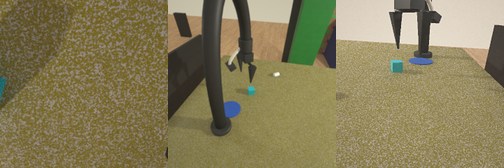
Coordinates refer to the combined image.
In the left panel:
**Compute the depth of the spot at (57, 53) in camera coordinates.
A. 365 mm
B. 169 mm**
B. 169 mm

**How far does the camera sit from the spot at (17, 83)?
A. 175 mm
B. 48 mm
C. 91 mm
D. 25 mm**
A. 175 mm

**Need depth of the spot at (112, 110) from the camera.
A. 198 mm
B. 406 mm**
A. 198 mm

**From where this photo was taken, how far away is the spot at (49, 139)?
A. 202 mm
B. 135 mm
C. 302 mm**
A. 202 mm

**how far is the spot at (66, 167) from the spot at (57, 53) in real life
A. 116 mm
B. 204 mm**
A. 116 mm

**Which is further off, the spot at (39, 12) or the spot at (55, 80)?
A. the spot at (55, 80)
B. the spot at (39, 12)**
A. the spot at (55, 80)

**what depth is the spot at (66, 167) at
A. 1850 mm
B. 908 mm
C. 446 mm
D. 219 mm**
D. 219 mm

